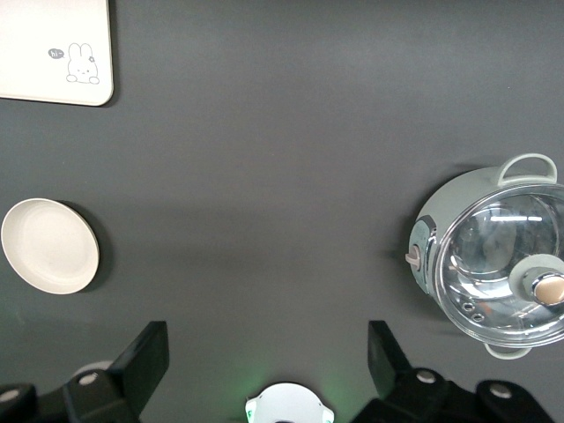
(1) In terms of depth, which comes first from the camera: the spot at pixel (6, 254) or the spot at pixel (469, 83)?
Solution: spot at pixel (469, 83)
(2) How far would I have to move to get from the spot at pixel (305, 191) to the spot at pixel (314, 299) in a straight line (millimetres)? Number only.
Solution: 212
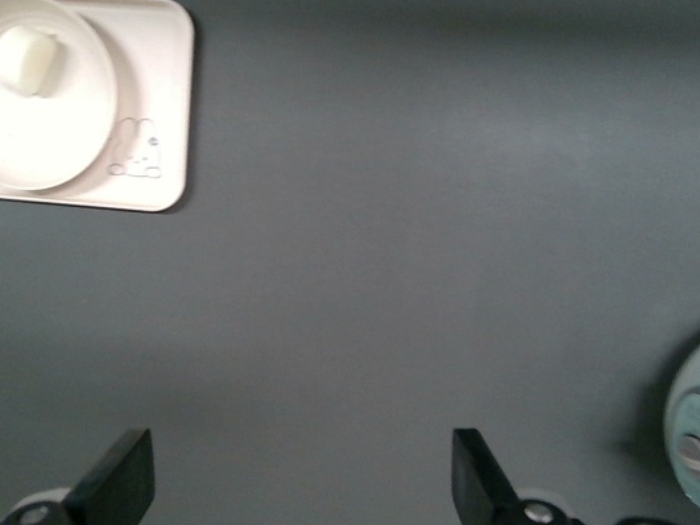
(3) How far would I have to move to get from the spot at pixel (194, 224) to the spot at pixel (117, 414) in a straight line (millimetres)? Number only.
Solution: 240
